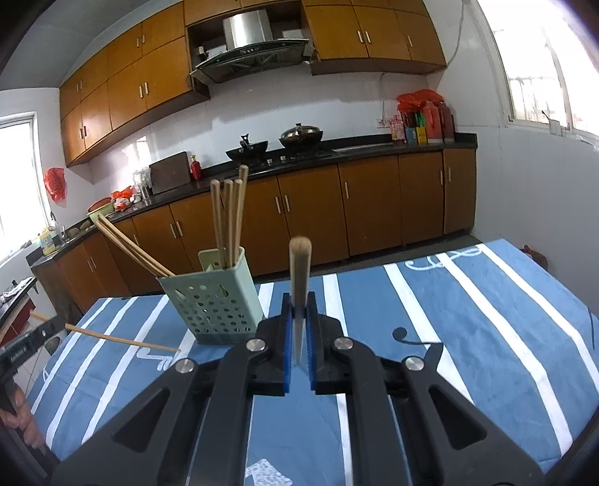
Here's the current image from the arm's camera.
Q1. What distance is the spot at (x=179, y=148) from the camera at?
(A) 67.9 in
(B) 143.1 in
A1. A

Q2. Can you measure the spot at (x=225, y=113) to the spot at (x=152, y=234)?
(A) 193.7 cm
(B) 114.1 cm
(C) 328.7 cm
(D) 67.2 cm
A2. B

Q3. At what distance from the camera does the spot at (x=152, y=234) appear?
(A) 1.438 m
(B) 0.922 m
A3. A

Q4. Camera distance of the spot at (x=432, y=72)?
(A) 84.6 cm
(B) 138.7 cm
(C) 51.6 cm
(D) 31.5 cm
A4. B

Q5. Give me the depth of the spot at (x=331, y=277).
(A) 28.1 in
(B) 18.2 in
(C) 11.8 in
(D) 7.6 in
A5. B

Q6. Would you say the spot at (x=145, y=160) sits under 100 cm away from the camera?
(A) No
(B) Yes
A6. A

